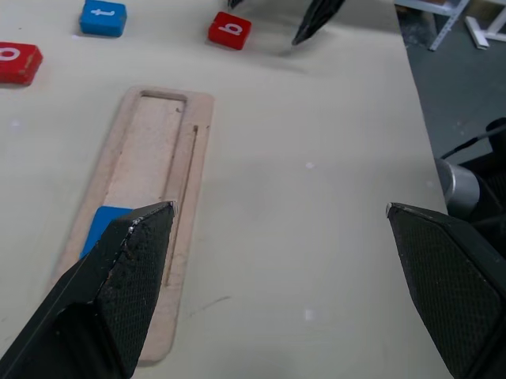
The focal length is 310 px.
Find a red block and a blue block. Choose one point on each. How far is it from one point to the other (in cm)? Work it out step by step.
Red block: pixel (229, 31), depth ≈ 25.3 cm
Blue block: pixel (103, 17), depth ≈ 24.1 cm
Difference in the image plane ≈ 9.8 cm
Depth difference = 25.3 − 24.1 = 1.2 cm
Total distance = √(difference in the image plane² + depth difference²) = √(9.8² + 1.2²) = 9.9 cm
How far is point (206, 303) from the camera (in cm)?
15.1
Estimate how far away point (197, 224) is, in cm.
17.2
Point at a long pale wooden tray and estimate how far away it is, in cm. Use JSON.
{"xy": [150, 163], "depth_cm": 18.7}
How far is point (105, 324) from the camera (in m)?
0.060
